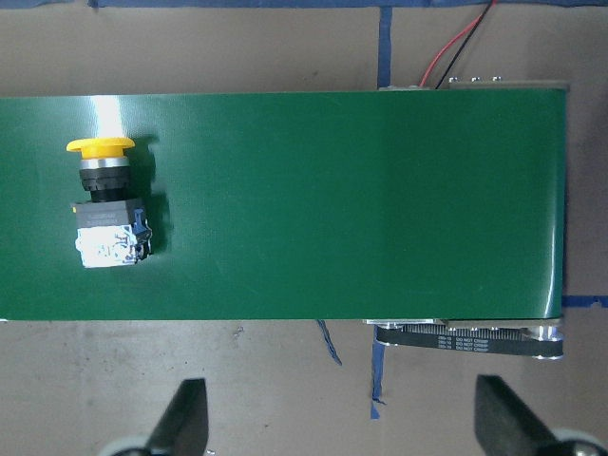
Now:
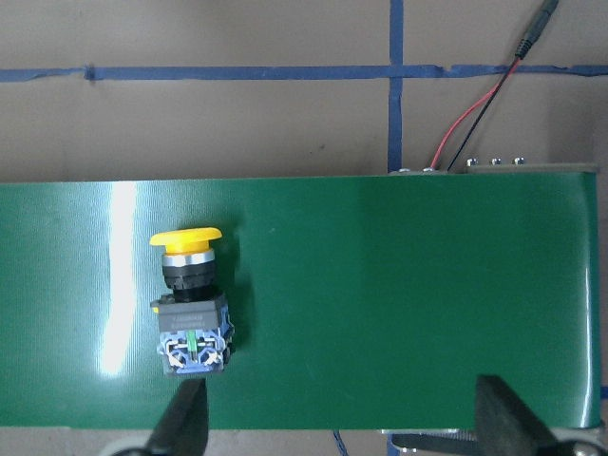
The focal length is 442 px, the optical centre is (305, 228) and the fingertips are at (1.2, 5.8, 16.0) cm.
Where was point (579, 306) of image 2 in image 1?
[544, 210]
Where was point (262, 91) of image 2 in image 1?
[258, 19]
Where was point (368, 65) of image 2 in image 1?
out of view
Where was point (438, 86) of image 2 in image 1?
[425, 16]
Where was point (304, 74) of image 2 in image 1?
[298, 2]
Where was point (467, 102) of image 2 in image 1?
[453, 30]
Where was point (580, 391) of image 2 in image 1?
[544, 287]
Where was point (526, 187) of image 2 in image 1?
[501, 103]
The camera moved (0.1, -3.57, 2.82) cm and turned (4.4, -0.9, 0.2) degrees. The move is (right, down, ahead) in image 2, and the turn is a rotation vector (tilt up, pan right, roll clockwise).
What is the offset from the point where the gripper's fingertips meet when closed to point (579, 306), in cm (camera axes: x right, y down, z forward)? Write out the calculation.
Match in image 1: (544, 210)
Lens distortion: small
Without the rotation = (544, 210) rotated by (-4.4, 0.9, -0.2) degrees = (553, 243)
Parallax in y = 243 − 306 = -63 px
Pixels from centre = 243 − 228 = 15 px
Depth = (focal length × move down − pixels from centre × move ahead) ÷ parallax = (442 × (-3.57) − 15 × 2.82) ÷ (-63) = (-1577.94 − 42.3) ÷ (-63) = -1620.24 ÷ (-63) = 25.7 cm
Right of the camera = (x − centre x) × depth ÷ focal length = (579 − 305) × 25.7 ÷ 442 = 15.9 cm
Down from the camera = (y − centre y) × depth ÷ focal length = (306 − 228) × 25.7 ÷ 442 = 4.5 cm
From the fingertips = (right, down, depth) − fingertips = (15.9, 4.5, 25.7) − (1.2, 5.8, 16.0) = (14.7, -1.3, 9.7) cm
If I closed now, would that point be between the fingertips? no
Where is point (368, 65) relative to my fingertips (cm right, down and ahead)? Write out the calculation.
Match in image 1: out of view, so can't triangulate
Estimated depth ≈ 33.8 cm
Right of the camera = (x − centre x) × depth ÷ focal length = (368 − 305) × 33.8 ÷ 442 = 4.8 cm
Down from the camera = (y − centre y) × depth ÷ focal length = (65 − 228) × 33.8 ÷ 442 = -12.5 cm
From the fingertips = (right, down, depth) − fingertips = (4.8, -12.5, 33.8) − (1.2, 5.8, 16.0) = (3.6, -18.3, 17.8) cm
If I closed now, would that point be between the fingertips? no
